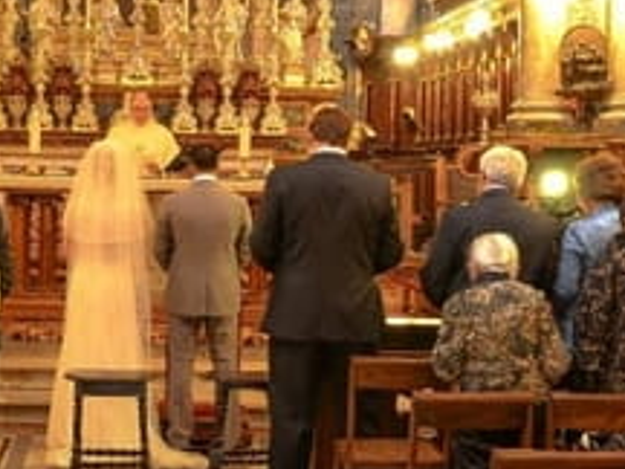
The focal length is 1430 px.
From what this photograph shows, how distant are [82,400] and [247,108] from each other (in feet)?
27.3

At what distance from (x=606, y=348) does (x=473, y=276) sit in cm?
61

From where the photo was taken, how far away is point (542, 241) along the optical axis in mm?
7127

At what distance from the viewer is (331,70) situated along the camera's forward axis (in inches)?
662

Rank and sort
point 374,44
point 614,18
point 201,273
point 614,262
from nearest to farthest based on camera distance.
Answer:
point 614,262 < point 201,273 < point 614,18 < point 374,44

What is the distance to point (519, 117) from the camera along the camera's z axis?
48.5 ft

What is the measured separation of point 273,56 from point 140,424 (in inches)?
353

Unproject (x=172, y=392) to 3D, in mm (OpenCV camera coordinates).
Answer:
(-899, 1008, 9113)

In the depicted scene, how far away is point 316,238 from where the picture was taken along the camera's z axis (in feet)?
22.9

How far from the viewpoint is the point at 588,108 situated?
14.2 metres

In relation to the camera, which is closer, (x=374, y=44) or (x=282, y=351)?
(x=282, y=351)

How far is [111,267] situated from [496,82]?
9.46 m

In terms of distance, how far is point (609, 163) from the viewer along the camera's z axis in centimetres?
713

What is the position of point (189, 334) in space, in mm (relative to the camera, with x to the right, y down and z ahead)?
(-765, 619, 8848)

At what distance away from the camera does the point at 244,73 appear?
55.4 ft

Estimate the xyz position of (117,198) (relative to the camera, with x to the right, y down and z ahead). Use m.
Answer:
(-1.18, -0.22, 8.56)

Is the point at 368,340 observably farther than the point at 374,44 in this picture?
No

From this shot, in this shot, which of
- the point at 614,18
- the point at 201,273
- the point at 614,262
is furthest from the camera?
the point at 614,18

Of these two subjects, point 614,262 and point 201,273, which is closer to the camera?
point 614,262

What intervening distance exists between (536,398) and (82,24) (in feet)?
40.9

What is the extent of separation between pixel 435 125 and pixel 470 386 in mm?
14389

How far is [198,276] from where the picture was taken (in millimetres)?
8547

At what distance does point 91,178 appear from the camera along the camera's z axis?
28.0ft
